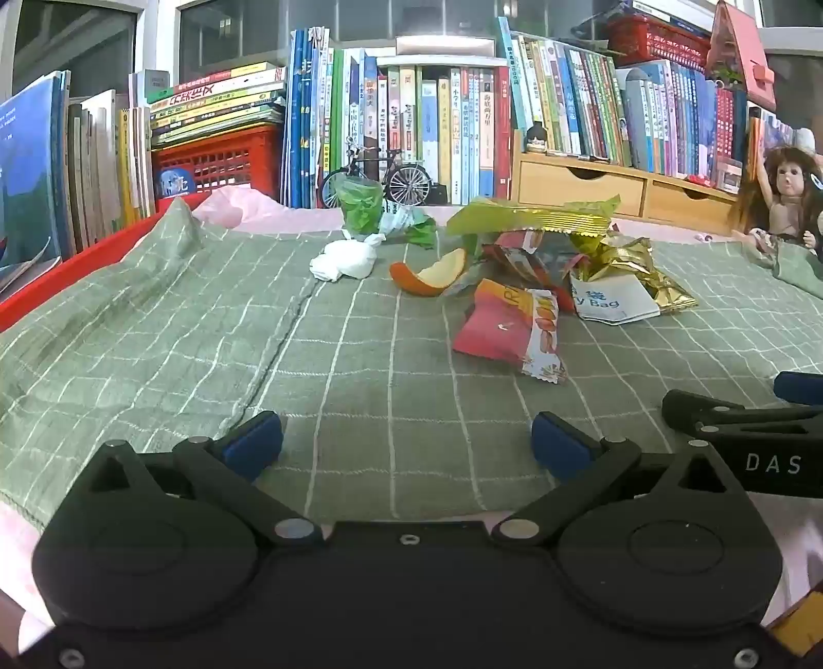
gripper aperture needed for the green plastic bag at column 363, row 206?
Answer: 0.038 meters
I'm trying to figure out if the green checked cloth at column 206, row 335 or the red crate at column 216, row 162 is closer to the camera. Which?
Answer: The green checked cloth is nearer.
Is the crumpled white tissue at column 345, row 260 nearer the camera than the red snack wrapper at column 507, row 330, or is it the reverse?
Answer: The red snack wrapper, by the look of it.
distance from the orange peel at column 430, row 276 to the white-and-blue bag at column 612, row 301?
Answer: My estimate is 0.136 meters.
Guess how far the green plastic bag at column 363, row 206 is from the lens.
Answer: I'd estimate 0.318 meters.
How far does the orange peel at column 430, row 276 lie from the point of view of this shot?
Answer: I'd estimate 0.267 meters.
